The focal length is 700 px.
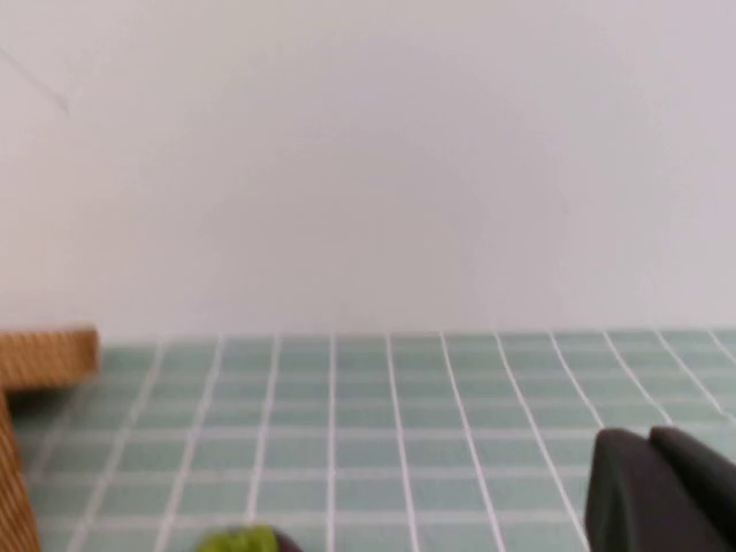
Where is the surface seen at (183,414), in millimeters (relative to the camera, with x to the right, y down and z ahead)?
(-133, 90, 512)

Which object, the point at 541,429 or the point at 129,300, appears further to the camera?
the point at 129,300

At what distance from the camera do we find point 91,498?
43.3cm

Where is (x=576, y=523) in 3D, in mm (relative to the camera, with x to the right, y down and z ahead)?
(126, 139, 420)

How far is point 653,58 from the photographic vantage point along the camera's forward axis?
1.718 ft

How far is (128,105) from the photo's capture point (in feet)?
1.716

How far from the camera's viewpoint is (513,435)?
1.626 feet

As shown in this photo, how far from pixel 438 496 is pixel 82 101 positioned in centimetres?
38.0

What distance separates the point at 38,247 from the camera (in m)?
0.571

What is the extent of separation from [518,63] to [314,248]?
0.702 feet

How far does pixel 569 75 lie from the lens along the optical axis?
0.527 meters

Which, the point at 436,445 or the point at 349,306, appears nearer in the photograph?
the point at 436,445

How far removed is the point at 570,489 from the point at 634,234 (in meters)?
0.243

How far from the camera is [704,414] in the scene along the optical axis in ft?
1.714

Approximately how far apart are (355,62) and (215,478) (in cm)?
30.9

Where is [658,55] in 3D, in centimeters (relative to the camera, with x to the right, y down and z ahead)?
(21.7, -17.5, 52.3)

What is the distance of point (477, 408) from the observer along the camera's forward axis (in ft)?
1.718

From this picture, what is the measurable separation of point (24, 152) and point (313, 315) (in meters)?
0.259

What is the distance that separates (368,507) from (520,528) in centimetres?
9.1

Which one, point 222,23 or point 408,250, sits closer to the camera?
point 222,23

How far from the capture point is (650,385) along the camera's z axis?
555 millimetres
